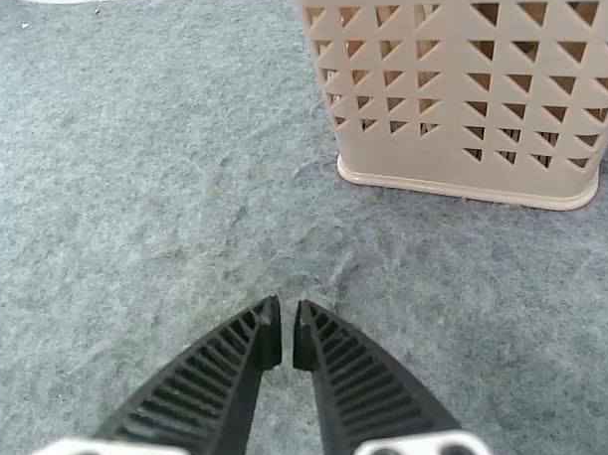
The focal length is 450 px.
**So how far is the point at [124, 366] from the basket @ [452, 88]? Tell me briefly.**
Straight line: 0.220 m.

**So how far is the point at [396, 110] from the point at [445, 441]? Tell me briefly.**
Straight line: 0.177 m.

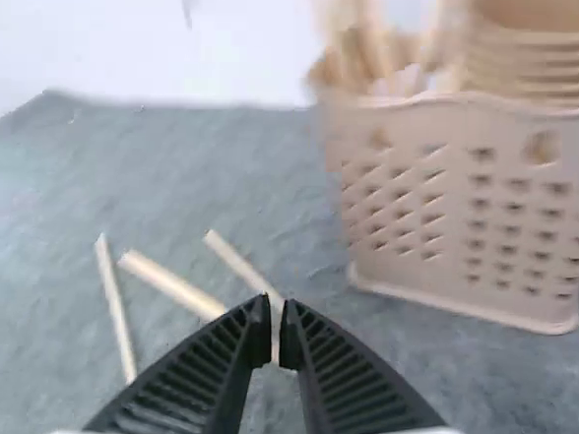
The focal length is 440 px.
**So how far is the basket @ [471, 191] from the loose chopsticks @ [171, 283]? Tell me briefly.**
Straight line: 0.240 m.

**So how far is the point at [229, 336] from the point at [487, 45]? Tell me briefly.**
Straight line: 0.143 m.

